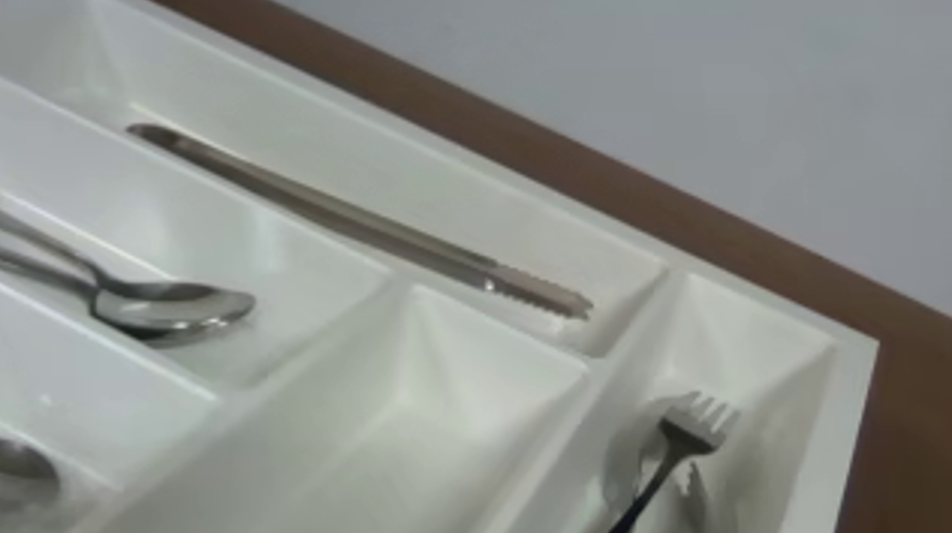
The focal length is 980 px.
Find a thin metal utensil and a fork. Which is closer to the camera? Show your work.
Thin metal utensil: pixel (540, 299), depth ≈ 45.9 cm
Fork: pixel (694, 426), depth ≈ 39.1 cm
Compare the depths: 39.1 < 45.9
Answer: fork
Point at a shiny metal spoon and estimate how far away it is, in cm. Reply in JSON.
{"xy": [152, 302], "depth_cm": 36.4}
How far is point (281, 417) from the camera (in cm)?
31.0
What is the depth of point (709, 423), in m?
0.408
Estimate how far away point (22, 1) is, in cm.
46.1
